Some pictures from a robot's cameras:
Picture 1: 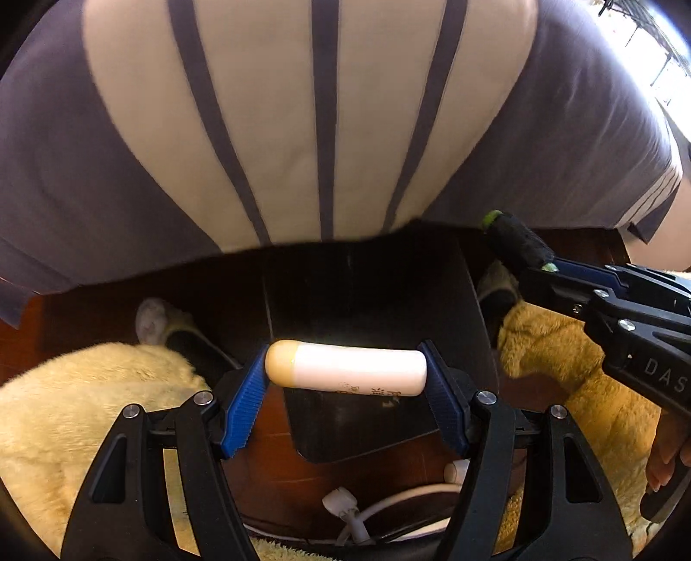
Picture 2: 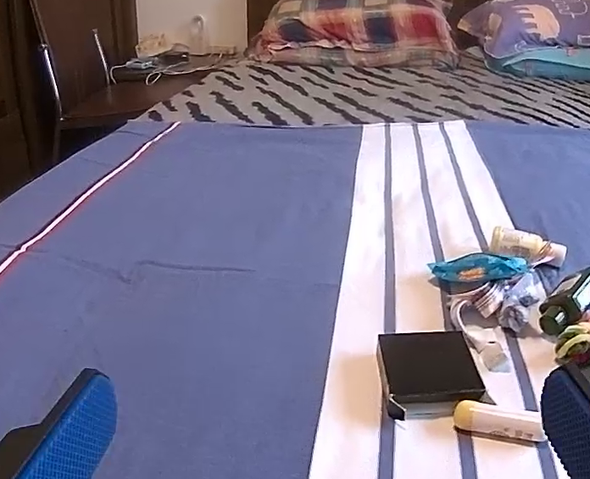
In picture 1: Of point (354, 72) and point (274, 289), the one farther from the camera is point (274, 289).
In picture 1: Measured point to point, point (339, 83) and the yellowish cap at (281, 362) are 12 cm apart.
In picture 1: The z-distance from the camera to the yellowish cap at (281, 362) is 10 cm.
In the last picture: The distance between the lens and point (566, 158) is 79 cm.
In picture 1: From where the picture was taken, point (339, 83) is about 9 cm away.
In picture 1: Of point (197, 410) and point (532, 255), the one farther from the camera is point (532, 255).
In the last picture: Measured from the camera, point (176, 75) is 176 cm away.
